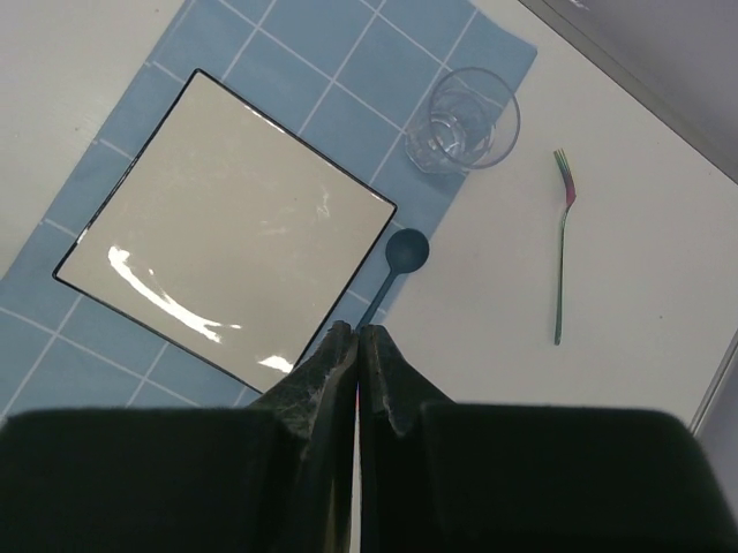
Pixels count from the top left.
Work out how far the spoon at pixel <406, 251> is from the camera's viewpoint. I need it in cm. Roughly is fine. Roughly 44 cm
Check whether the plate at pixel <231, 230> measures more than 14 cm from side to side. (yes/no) Yes
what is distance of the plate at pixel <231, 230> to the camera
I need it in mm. Roughly 404 mm
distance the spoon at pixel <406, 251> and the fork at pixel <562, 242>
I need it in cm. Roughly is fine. Roughly 19 cm
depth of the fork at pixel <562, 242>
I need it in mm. Roughly 500 mm
